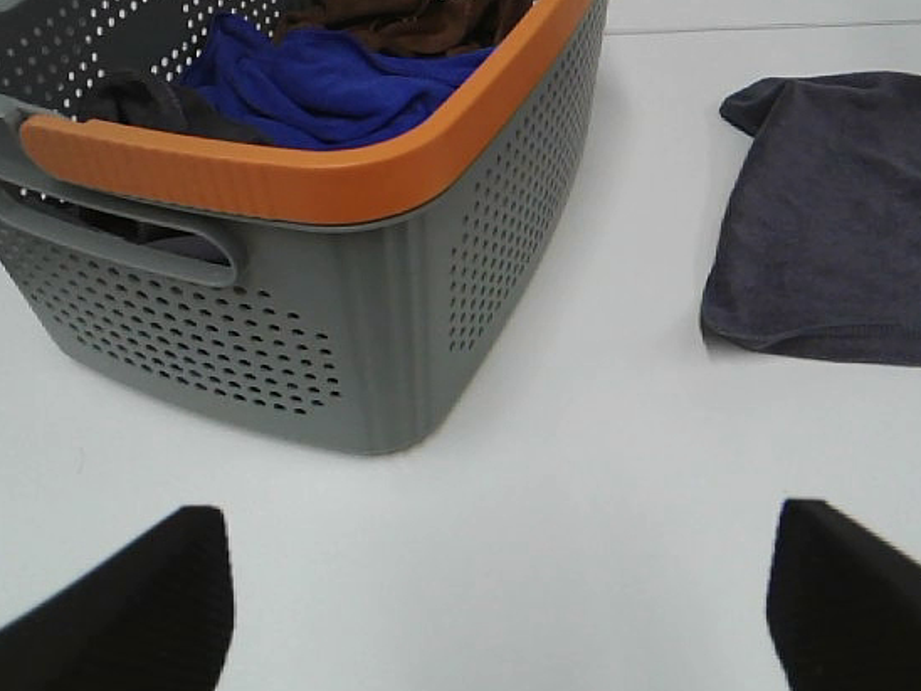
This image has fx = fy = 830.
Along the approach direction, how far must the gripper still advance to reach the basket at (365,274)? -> Roughly 197mm.
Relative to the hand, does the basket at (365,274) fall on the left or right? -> Confirmed: left.
